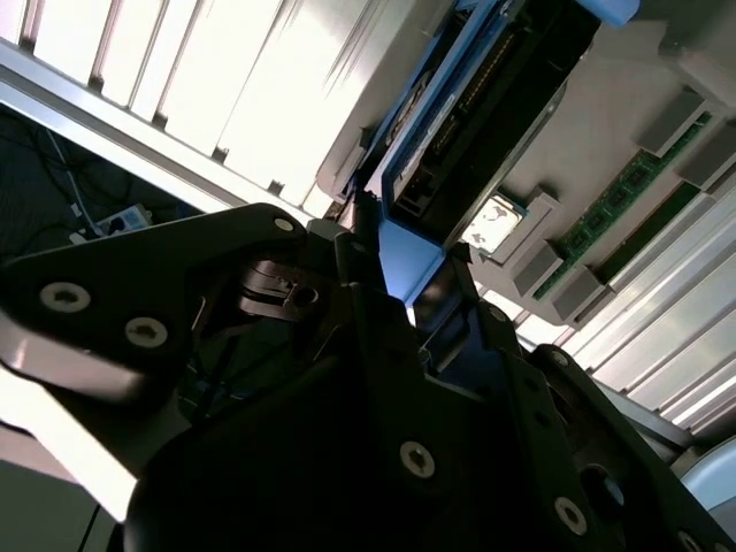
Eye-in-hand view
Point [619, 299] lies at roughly 33 centimetres from the camera.
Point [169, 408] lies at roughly 7 centimetres from the camera.
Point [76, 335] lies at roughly 6 centimetres from the camera.
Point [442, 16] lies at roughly 23 centimetres from the camera.
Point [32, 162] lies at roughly 113 centimetres from the camera.
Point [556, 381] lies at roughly 11 centimetres from the camera.
